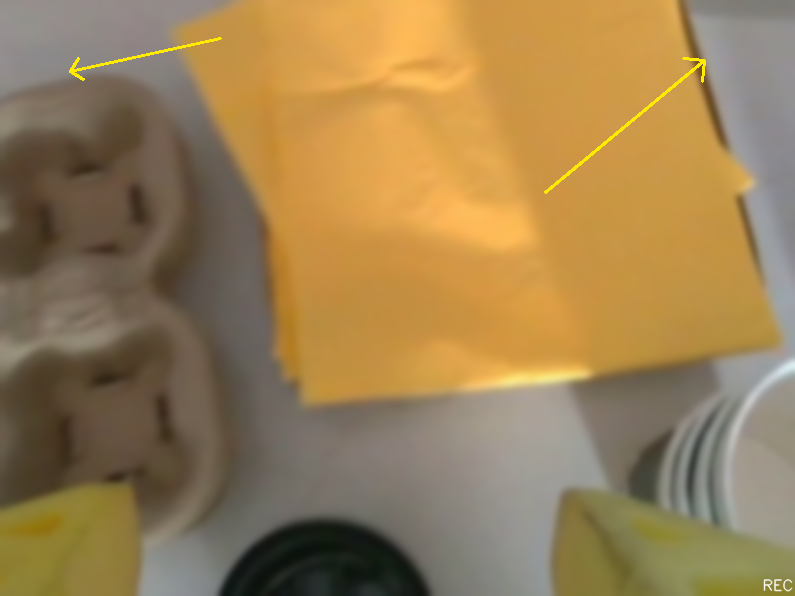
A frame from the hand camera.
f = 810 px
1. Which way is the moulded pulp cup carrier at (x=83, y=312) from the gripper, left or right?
Left
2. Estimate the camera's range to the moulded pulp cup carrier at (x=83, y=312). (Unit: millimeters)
345 millimetres
